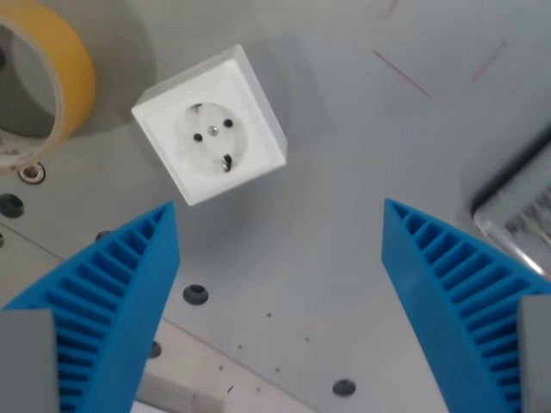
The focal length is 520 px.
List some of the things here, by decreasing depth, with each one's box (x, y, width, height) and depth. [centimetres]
silver metal device: [474, 144, 77, 133], 33.2 cm
white power socket: [133, 45, 154, 160], 28.8 cm
yellow tape roll: [0, 2, 96, 170], 27.4 cm

